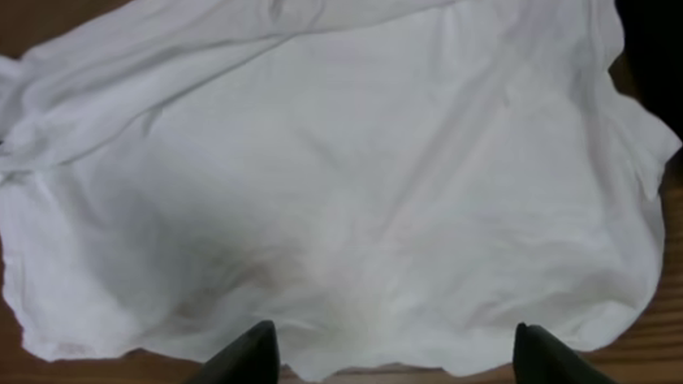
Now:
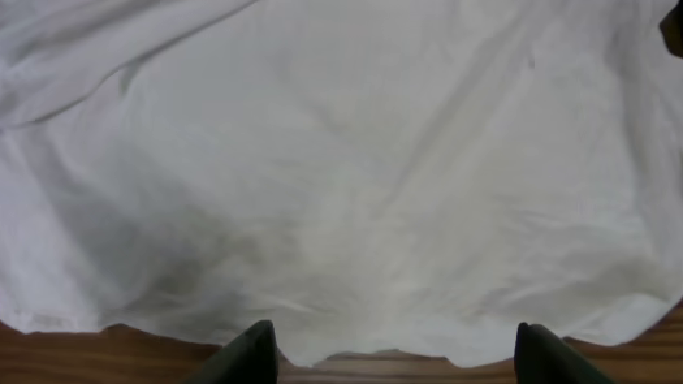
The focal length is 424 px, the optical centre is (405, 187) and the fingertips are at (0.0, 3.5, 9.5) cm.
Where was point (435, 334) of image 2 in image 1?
[432, 346]
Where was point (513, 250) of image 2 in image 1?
[497, 266]
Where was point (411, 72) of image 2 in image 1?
[402, 111]
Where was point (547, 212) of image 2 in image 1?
[526, 230]
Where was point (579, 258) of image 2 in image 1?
[557, 271]
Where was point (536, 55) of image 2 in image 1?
[510, 95]
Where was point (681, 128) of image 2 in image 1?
[633, 155]
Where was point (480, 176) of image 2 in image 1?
[466, 200]
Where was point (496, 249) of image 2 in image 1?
[482, 265]
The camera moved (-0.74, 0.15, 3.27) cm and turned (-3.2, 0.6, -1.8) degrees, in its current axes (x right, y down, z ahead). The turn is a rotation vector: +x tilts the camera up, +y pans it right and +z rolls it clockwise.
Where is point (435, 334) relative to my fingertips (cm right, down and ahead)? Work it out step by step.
In image 1: (432, 346)
Lens distortion: small, but the shift is too small to rely on once the turn is undone
Depth ≈ 29.2 cm
Right of the camera = (x - centre x) * depth / focal length = (435 - 405) * 29.2 / 424 = 2.1 cm
Down from the camera = (y - centre y) * depth / focal length = (334 - 187) * 29.2 / 424 = 10.1 cm
From the fingertips = (right, down, depth) - fingertips = (2.1, 10.1, 29.2) - (0.0, 3.5, 9.5) = (2.1, 6.6, 19.7) cm
Would the fingertips close on that exact spot? no
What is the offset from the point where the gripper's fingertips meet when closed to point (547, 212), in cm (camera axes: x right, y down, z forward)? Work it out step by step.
In image 1: (526, 230)
Lens distortion: small
With the camera's turn undone = (526, 230) rotated by (3.2, -0.6, 1.8) degrees = (520, 210)
Disparity in x = 520 - 547 = -27 px
Pixels from centre = 520 - 405 = 115 px
Depth = (focal length * move right - pixels from centre * move ahead) / disparity = (424 * (-0.74) - 115 * 3.27) / (-27) = (-313.76 - 376.05) / (-27) = -689.81 / (-27) = 25.5 cm
Right of the camera = (x - centre x) * depth / focal length = (547 - 405) * 25.5 / 424 = 8.5 cm
Down from the camera = (y - centre y) * depth / focal length = (212 - 187) * 25.5 / 424 = 1.5 cm
From the fingertips = (right, down, depth) - fingertips = (8.5, 1.5, 25.5) - (0.0, 3.5, 9.5) = (8.5, -2.0, 16.0) cm
Would the fingertips close on that exact spot? no
